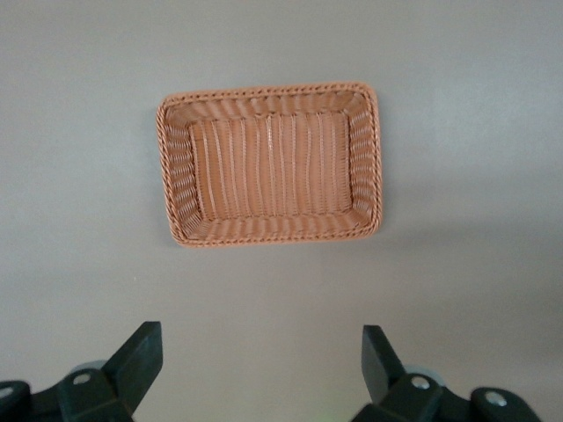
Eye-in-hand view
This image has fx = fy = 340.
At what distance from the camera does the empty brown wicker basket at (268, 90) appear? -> 20.6 in
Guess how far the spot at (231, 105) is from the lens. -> 21.5 in
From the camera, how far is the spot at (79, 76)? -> 22.9 in
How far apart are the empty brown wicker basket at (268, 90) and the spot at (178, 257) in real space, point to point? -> 13.2 in
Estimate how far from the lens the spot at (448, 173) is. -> 23.5 in
